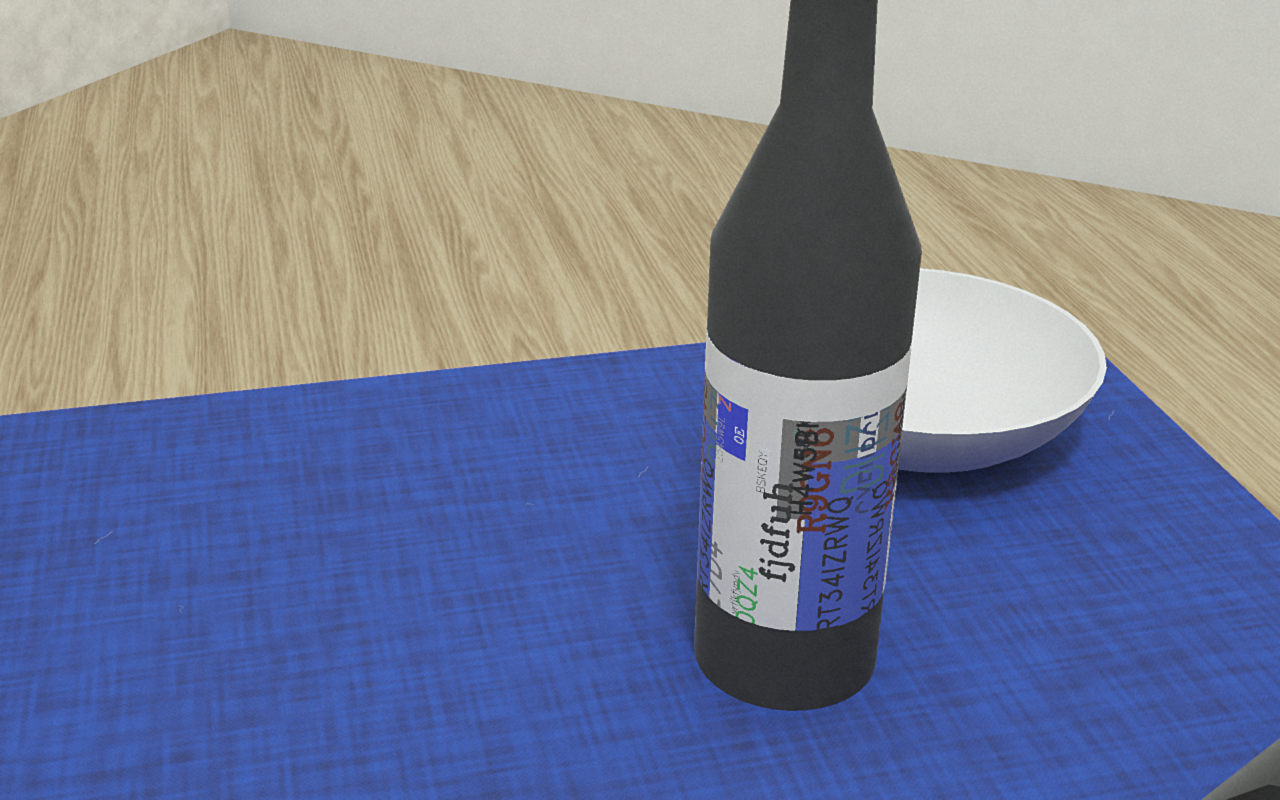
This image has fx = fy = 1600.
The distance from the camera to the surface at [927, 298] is 34.8 in.
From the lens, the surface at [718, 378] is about 23.1 in away.
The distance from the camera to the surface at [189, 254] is 103.8 in.
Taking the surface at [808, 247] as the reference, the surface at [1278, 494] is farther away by 59.3 in.
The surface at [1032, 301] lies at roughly 33.7 in from the camera.
